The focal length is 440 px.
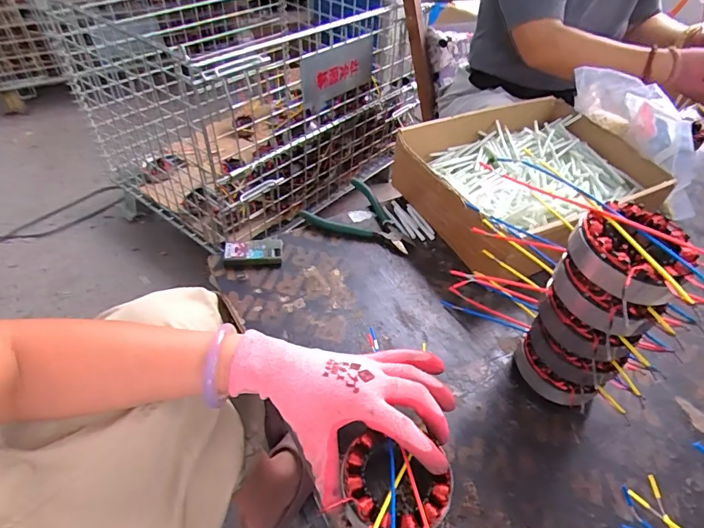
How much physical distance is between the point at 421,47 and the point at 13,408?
1.119 m

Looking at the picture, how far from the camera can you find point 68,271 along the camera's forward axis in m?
1.297

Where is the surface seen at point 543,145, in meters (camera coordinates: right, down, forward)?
(0.296, -0.182, 0.664)

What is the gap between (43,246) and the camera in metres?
1.337

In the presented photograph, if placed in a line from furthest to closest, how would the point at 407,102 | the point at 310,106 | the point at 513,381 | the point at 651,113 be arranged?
the point at 407,102, the point at 310,106, the point at 651,113, the point at 513,381

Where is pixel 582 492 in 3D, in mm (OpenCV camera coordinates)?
(201, 199, 375)

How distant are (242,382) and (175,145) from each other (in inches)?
45.47

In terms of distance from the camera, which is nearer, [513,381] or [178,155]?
[513,381]

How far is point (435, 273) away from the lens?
1.780ft

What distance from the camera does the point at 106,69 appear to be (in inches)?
47.01

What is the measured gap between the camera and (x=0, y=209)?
4.843ft

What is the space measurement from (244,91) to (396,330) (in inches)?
46.28

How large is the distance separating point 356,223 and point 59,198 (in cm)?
130.3

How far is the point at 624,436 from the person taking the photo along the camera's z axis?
0.411 m

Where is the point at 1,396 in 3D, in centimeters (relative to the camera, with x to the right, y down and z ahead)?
(-25.0, 9.5, 33.4)

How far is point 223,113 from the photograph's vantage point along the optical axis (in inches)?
58.75

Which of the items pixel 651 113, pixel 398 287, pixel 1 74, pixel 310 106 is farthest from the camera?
pixel 1 74

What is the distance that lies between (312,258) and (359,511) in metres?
0.295

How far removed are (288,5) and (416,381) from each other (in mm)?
1666

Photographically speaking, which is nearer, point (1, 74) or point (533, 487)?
point (533, 487)

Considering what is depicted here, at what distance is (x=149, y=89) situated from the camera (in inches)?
48.12

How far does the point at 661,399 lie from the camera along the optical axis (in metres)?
0.439
